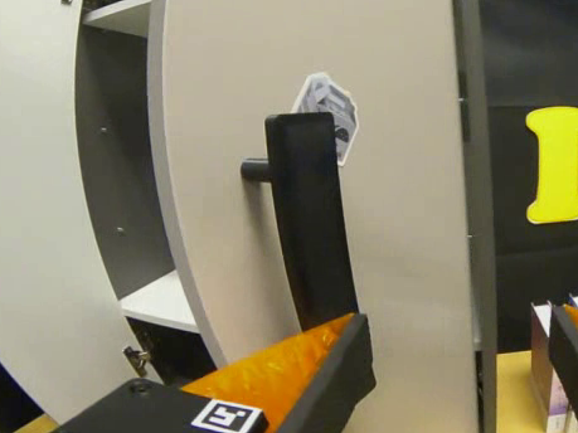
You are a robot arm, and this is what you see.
Relative to the camera, the point at (119, 200) sits at a depth of sixty centimetres.
The point at (558, 84) and the point at (525, 378) sit about seventy-eight centimetres from each other.
The estimated distance from the point at (125, 69) to the point at (135, 222) is twenty-seven centimetres.
From where the picture was taken, the point at (558, 84) is about seventy-six centimetres away.
From the viewpoint of this photo, the point at (127, 164) is sixty-two centimetres away.
The range from the camera to the point at (139, 258) is sixty-four centimetres.
The z-distance from the camera to the point at (125, 69) is fifty-nine centimetres.
The point at (119, 200) lies at a distance from the point at (139, 258) of about eleven centimetres.
